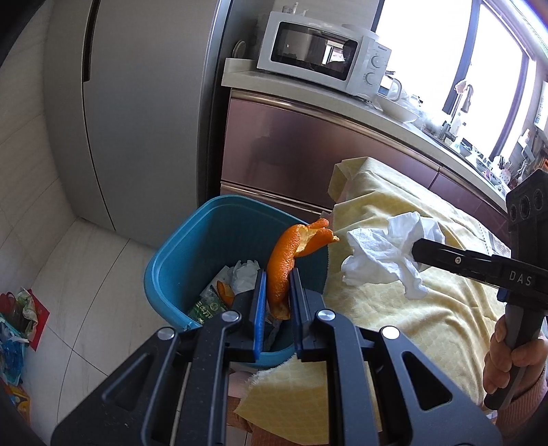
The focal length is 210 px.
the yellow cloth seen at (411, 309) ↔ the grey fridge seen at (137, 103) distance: 744 mm
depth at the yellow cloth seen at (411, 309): 165 mm
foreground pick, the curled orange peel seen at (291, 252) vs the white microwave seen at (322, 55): The curled orange peel
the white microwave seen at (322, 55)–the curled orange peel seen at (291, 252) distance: 745 mm
